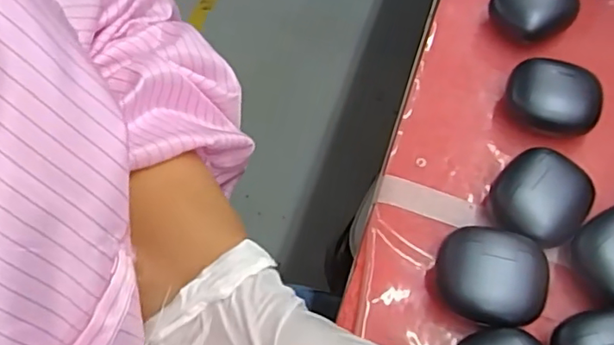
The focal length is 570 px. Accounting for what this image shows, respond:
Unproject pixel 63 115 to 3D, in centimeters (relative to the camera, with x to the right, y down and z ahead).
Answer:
(-6.3, -1.5, 15.0)

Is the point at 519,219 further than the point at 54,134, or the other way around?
the point at 519,219

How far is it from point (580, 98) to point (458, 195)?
9.6cm

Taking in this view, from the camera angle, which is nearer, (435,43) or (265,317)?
(265,317)

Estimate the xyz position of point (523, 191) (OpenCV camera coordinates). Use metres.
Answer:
(0.119, 0.011, 0.312)

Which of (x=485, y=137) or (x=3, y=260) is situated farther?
(x=485, y=137)

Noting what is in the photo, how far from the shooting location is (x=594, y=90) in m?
0.349

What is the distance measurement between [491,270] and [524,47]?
0.582 feet

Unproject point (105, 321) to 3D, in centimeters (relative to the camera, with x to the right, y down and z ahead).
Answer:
(-5.6, 4.1, 16.1)

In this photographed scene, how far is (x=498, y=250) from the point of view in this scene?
0.292 m

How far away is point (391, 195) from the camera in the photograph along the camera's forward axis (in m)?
0.348

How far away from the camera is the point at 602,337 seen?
27.2 cm

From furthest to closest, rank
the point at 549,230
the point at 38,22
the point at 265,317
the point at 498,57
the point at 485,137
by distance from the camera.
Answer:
the point at 498,57 → the point at 485,137 → the point at 549,230 → the point at 265,317 → the point at 38,22

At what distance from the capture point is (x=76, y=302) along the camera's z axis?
0.521ft

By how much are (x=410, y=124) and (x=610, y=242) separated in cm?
13.5

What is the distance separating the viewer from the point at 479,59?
1.306ft

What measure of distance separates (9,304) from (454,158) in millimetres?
270

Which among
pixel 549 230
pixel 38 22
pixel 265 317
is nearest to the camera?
pixel 38 22

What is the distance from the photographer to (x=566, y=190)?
31.6 cm

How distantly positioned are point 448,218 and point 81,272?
23.1 centimetres

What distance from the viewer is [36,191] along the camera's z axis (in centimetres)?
14.9

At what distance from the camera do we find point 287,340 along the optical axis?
0.570 feet

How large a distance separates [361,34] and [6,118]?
129.9 centimetres
